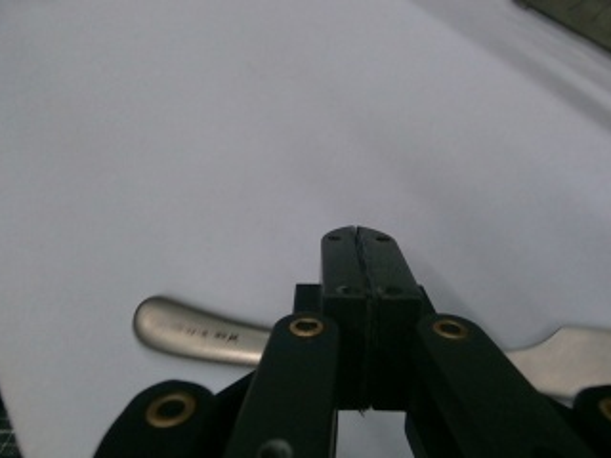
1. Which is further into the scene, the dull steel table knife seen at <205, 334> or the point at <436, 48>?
The point at <436, 48>
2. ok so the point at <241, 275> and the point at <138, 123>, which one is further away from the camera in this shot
The point at <138, 123>
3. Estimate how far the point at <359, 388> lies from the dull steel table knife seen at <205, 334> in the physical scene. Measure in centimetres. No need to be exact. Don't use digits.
Eight centimetres
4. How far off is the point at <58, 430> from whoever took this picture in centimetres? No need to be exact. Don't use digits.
Thirteen centimetres
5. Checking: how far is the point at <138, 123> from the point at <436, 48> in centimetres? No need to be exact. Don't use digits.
Fourteen centimetres
